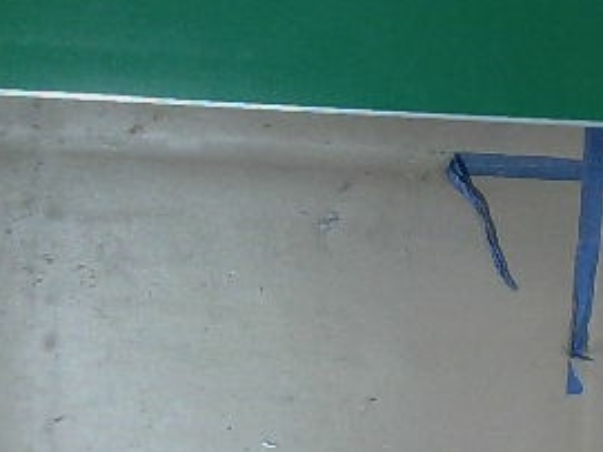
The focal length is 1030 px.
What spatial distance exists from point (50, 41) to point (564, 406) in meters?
0.27

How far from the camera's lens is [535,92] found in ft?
1.26

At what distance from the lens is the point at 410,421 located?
47.2 cm

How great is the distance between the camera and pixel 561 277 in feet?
1.49

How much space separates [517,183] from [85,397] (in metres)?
0.22

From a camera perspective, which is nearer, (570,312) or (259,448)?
(570,312)

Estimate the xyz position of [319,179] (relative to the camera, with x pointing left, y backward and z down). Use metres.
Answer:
(-0.008, -0.474, -0.021)

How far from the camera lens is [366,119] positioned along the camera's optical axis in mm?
469

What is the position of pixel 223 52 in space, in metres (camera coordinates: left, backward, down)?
(0.029, -0.408, -0.066)

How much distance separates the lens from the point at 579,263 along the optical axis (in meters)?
0.45

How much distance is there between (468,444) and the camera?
467mm

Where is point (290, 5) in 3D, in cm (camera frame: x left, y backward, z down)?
(0.4, -40.1, -8.3)

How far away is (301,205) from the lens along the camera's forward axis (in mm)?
476

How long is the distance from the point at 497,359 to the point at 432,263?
5.3cm

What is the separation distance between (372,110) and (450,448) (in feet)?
0.55

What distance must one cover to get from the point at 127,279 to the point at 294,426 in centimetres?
10.2

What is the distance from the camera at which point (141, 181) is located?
48.9 centimetres

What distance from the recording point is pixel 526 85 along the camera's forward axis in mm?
385
